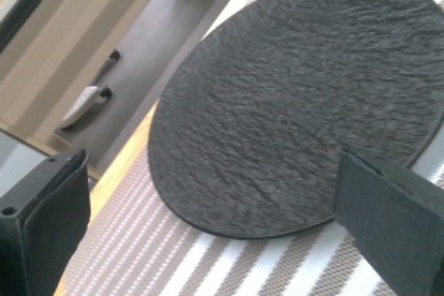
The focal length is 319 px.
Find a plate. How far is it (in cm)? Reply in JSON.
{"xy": [308, 96], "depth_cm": 21.2}
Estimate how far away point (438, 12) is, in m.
0.169
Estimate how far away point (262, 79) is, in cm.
24.4
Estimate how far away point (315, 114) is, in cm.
20.1
